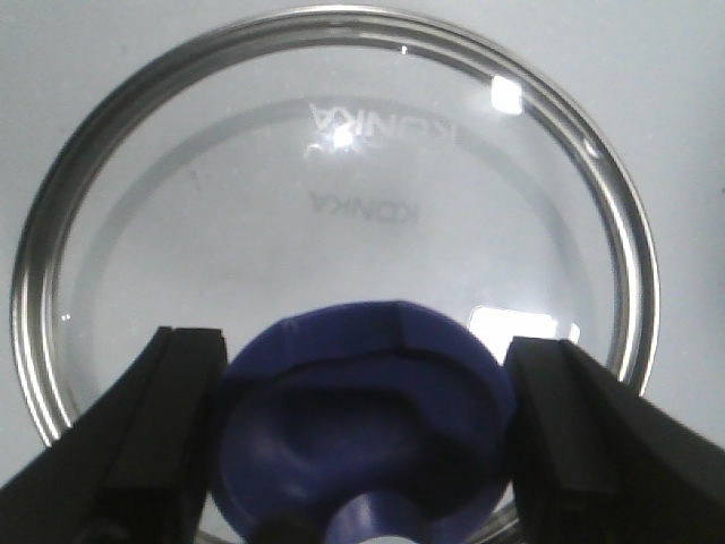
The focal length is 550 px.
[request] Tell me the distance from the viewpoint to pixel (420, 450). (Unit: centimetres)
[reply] Close to 9.3 cm.
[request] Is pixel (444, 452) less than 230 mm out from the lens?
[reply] Yes.
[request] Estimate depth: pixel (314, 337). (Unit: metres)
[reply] It's 0.090 m away.
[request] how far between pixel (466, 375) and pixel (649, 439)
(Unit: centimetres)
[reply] About 2.7 cm, straight-line.
